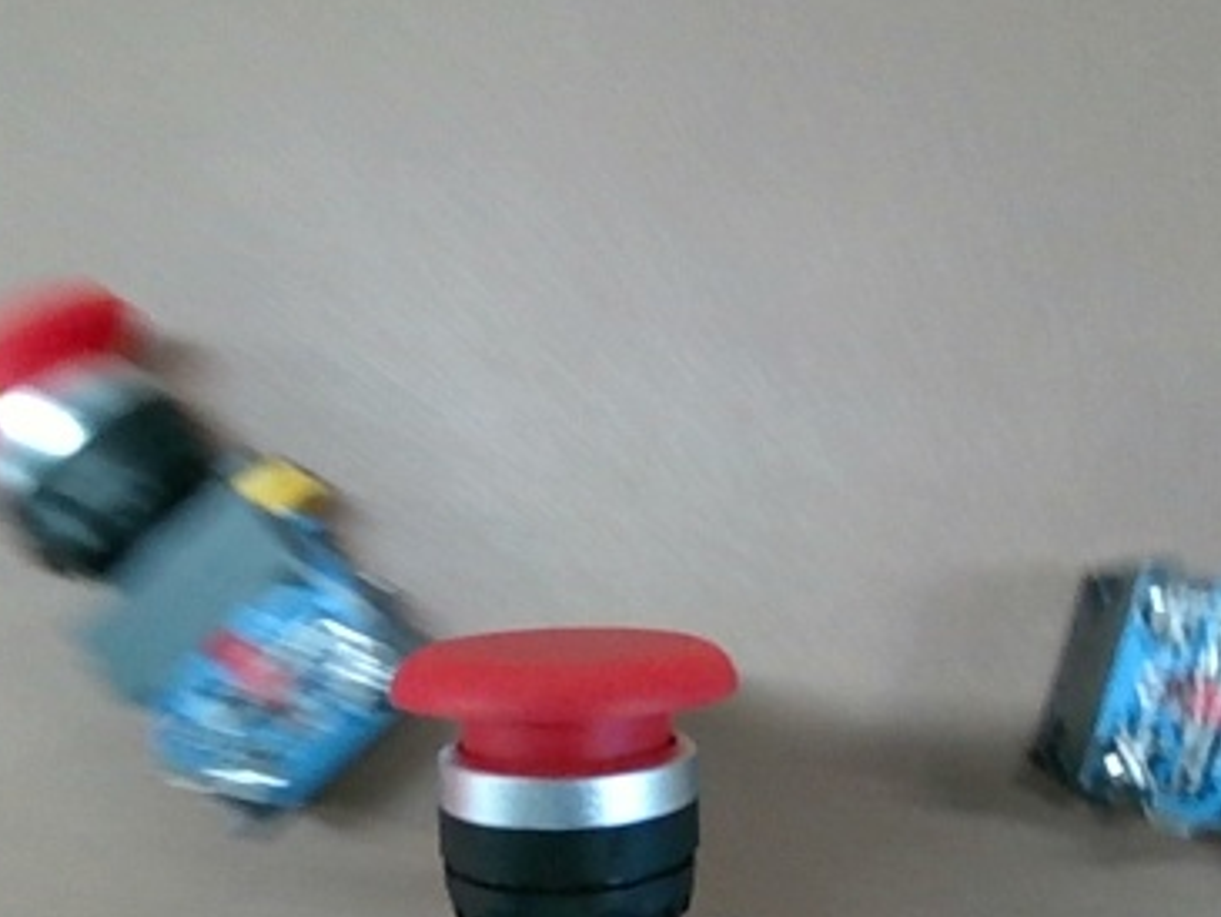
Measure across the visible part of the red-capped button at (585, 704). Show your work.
Actual size ≈ 3.3 cm
Edge pixels: (396, 704), (707, 704)
Size in pixels = 707 − 396 = 311 px
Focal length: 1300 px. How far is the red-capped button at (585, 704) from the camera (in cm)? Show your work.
Depth = focal length × actual size / size in pixels = 1300 × 3.3 / 311 = 13.8 cm
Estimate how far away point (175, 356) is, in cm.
20.7
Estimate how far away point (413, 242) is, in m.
0.206
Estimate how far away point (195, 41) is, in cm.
20.6
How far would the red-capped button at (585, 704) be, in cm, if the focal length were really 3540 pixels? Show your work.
Depth = focal length × actual size / size in pixels = 3540 × 3.3 / 311 = 37.6 cm
